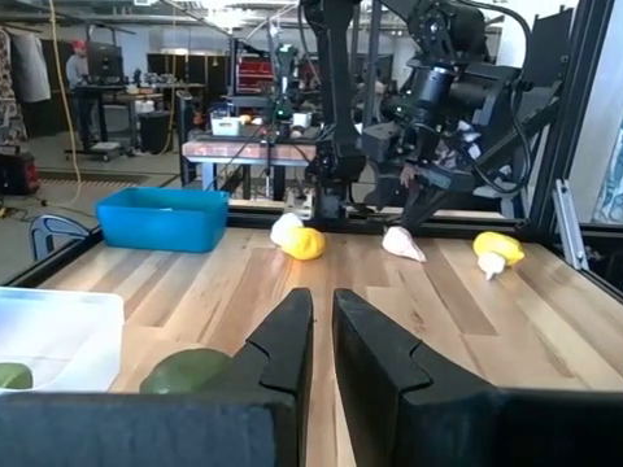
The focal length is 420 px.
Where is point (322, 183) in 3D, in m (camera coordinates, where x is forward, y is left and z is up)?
(0.722, -0.018, 0.085)

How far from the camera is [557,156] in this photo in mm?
670

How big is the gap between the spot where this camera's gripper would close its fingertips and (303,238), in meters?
0.49

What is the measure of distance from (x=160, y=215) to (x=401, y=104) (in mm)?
363

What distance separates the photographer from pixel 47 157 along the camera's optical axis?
14.197ft

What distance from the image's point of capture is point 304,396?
0.214 feet

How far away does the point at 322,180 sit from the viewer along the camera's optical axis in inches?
28.37

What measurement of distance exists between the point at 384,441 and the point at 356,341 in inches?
0.73

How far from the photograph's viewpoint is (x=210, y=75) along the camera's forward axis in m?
4.50

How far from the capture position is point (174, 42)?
14.396 feet

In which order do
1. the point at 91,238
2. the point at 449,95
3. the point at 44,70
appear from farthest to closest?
the point at 44,70
the point at 91,238
the point at 449,95

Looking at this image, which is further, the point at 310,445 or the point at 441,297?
the point at 441,297

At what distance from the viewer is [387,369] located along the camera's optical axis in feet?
0.21

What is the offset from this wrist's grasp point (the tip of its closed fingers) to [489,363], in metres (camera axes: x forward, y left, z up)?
(0.287, -0.161, -0.101)

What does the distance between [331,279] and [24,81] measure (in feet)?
15.35

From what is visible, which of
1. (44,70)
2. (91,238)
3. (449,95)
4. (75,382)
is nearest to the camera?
(75,382)

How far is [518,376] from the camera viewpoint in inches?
15.00

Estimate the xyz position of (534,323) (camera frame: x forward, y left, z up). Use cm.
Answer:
(47.2, -24.3, -9.9)

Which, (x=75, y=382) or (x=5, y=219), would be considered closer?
(x=75, y=382)

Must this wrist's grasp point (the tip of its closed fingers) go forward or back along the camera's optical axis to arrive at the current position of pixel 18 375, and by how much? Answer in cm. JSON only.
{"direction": "forward", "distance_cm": 17.6}

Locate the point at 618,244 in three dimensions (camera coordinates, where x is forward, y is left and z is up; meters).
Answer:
(0.704, -0.496, -0.018)

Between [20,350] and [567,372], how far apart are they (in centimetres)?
49.4

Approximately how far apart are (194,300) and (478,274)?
38.1 cm

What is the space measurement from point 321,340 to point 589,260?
53.7cm

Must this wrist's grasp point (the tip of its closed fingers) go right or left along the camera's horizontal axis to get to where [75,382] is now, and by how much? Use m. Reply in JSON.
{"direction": "left", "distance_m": 0.166}

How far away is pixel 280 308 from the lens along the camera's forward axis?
90 mm

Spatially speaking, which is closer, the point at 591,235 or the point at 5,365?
the point at 5,365
